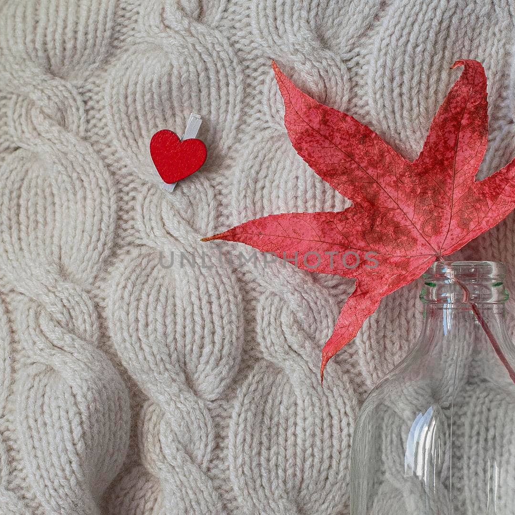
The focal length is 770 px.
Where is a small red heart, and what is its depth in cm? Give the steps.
Pixel: (175, 155)
Endpoints: (151, 148), (203, 163)
Apparent size = √((203 - 151)² + (163 - 148)²) = 54 px
Real size ≈ 2.0 cm
Distance = focal length · real size / apparent size = 770 · 2.0 / 54 = 28.5 cm
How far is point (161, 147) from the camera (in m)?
0.28
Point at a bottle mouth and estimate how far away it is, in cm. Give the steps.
Pixel: (464, 282)
Endpoints: (424, 285), (504, 281)
Apparent size = √((504 - 424)² + (285 - 281)²) = 80 px
Real size ≈ 2.7 cm
Distance = focal length · real size / apparent size = 770 · 2.7 / 80 = 26.0 cm
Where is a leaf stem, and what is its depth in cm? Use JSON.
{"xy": [494, 342], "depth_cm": 25.9}
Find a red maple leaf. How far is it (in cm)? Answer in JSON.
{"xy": [388, 196], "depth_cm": 26.0}
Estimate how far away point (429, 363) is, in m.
0.27
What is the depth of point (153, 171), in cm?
28.6
